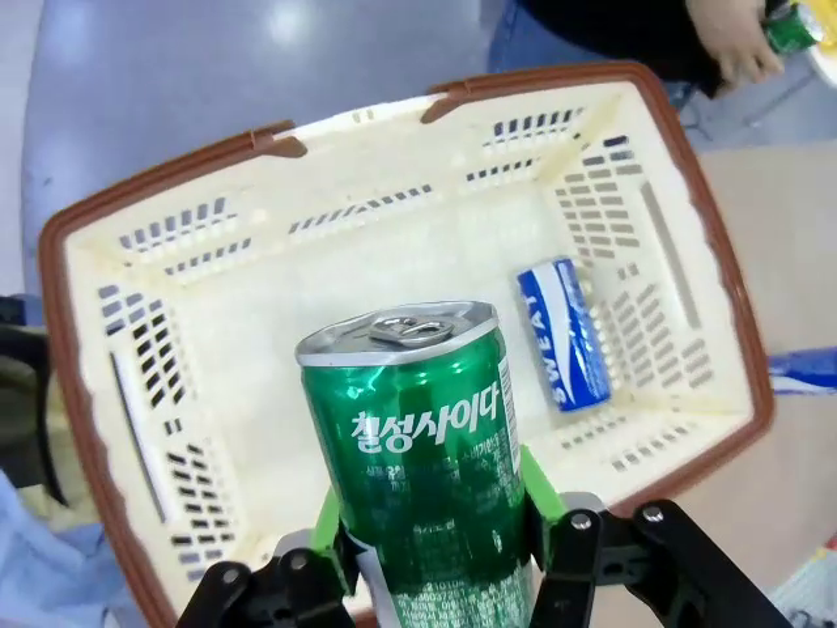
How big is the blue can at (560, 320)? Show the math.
Real size ≈ 12.8 cm
Edge pixels: (543, 265), (587, 407)
Apparent size = √((587 − 543)² + (407 − 265)²) = 149 px
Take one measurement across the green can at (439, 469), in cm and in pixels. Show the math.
Real size ≈ 4.5 cm
Edge pixels: (334, 485), (519, 458)
Apparent size = √((519 − 334)² + (485 − 458)²) = 187 px
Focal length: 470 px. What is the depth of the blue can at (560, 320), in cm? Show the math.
Distance = focal length × real size / apparent size = 470 × 12.8 / 149 = 40.4 cm
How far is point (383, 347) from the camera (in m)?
0.10
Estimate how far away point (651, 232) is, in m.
0.31
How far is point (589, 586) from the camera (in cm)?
7.8
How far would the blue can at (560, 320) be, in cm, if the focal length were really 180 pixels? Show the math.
Distance = focal length × real size / apparent size = 180 × 12.8 / 149 = 15.5 cm
